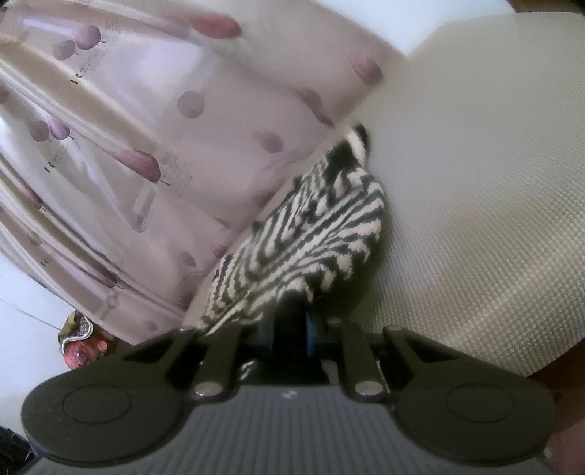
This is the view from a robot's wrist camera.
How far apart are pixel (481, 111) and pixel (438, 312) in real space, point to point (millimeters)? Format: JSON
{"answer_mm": 191}
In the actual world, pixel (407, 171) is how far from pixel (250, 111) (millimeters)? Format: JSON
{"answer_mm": 481}
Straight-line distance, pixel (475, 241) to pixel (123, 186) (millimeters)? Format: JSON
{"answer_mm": 930}
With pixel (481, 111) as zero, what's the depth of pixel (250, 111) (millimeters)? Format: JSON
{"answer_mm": 430}
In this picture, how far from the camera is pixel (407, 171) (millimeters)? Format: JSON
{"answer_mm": 249}
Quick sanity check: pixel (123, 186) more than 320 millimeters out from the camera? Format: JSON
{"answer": true}
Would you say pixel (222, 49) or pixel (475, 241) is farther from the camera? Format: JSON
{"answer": "pixel (222, 49)"}
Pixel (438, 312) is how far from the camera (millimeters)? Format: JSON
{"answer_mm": 139}
